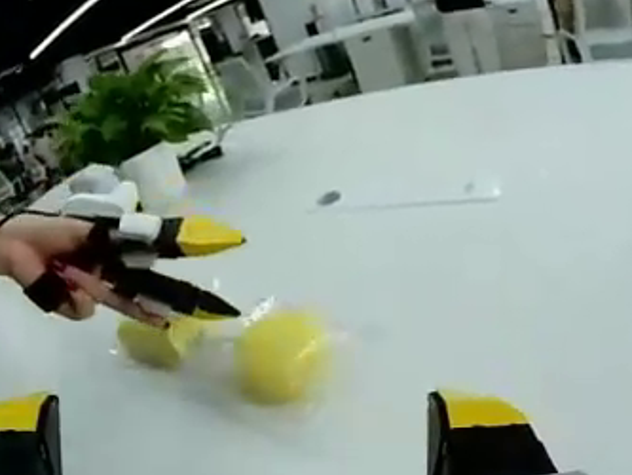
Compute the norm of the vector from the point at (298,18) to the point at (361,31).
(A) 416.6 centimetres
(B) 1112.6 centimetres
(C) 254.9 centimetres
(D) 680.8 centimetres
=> C
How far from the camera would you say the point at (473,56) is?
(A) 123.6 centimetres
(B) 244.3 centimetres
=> B
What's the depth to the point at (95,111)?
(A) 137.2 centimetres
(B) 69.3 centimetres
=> B
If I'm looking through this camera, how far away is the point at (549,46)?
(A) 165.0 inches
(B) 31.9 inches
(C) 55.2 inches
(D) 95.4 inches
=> D
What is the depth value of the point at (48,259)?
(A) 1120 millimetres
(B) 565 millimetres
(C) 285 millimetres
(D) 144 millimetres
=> C
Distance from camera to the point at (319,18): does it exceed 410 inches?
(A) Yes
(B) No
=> B
